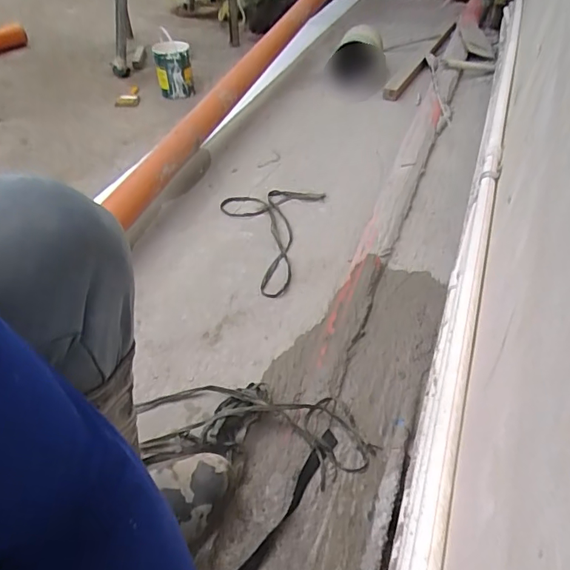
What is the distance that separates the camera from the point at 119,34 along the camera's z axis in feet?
6.744

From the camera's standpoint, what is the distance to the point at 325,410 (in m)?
0.802

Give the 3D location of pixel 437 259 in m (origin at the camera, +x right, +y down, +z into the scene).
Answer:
(0.345, -0.058, 1.076)

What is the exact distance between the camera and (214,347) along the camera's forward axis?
0.927m

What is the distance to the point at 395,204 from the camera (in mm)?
1214

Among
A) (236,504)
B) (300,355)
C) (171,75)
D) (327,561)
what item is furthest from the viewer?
(171,75)

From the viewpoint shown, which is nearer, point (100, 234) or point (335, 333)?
point (100, 234)

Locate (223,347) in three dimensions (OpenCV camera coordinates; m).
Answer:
(-0.120, 0.122, 0.929)

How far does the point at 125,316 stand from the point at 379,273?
0.686 metres

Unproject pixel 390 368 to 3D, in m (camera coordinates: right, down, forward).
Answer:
(0.194, 0.153, 0.874)

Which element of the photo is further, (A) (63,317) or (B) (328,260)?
(B) (328,260)

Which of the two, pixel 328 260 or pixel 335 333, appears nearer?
pixel 335 333

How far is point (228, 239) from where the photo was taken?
1.171 m

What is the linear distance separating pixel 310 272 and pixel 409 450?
18.51 inches

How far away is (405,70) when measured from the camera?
6.864 feet

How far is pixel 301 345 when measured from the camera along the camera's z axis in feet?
3.020

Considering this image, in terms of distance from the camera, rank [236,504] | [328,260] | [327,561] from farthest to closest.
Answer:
[328,260]
[236,504]
[327,561]

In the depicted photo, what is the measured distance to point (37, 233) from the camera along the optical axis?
1.242 feet

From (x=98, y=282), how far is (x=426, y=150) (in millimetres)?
1167

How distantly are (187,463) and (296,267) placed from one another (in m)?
0.527

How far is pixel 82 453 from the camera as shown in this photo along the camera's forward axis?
301mm

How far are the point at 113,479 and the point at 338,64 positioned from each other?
6.772 feet

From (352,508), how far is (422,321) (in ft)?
1.317
